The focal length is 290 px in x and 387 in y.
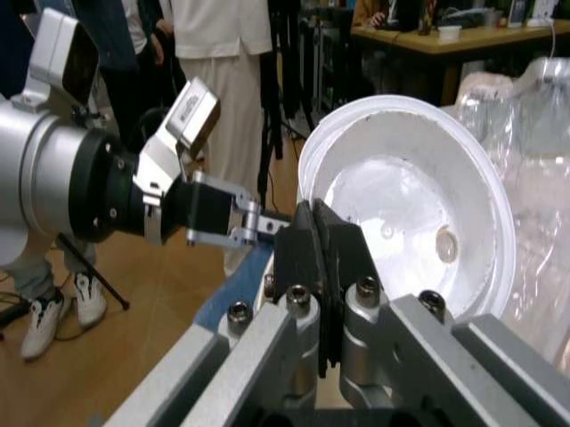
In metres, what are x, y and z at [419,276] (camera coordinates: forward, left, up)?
(0.151, -0.073, -0.023)

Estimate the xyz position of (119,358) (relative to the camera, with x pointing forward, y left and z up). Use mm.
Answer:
(1197, 677, -446)

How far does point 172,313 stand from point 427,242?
1362mm

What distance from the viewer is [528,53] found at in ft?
4.407

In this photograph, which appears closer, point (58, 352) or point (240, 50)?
point (240, 50)

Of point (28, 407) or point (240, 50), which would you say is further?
point (28, 407)

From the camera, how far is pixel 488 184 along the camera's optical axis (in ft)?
0.470

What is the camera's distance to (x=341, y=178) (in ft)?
0.552

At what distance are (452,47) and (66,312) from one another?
6.645ft

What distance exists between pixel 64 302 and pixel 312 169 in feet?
5.490

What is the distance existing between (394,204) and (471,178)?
3.9cm

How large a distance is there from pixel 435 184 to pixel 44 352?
1628 millimetres

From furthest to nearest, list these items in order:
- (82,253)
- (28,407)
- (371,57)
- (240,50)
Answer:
(371,57), (82,253), (28,407), (240,50)

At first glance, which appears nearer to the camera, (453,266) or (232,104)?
(453,266)

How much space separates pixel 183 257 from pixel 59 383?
665 millimetres

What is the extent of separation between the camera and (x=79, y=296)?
4.286ft

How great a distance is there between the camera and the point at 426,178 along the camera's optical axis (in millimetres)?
162

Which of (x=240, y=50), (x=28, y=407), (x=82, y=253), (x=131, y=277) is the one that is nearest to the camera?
(x=240, y=50)

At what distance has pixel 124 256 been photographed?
1654 mm

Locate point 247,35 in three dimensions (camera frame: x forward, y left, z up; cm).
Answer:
(90.6, 10.9, 43.1)

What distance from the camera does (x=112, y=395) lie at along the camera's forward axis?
109.1 cm

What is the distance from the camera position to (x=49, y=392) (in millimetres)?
1120

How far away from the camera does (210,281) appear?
1.464 m
